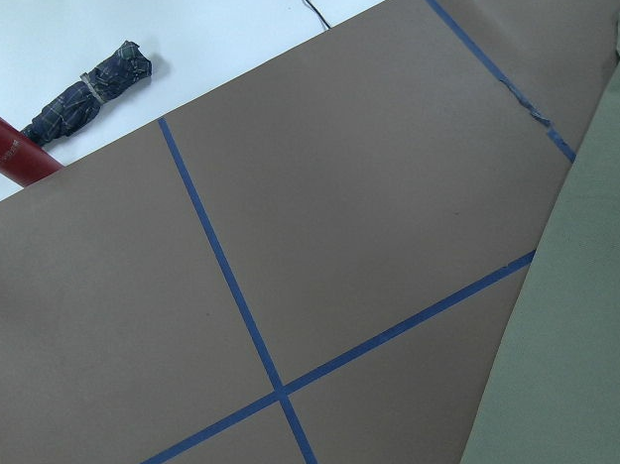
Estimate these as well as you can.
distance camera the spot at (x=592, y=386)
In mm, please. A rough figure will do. 426 mm
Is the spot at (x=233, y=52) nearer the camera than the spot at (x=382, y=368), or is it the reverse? the spot at (x=382, y=368)
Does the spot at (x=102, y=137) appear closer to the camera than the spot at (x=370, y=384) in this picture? no
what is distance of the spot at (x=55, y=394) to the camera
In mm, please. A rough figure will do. 507 mm
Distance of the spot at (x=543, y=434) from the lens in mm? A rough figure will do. 418 mm
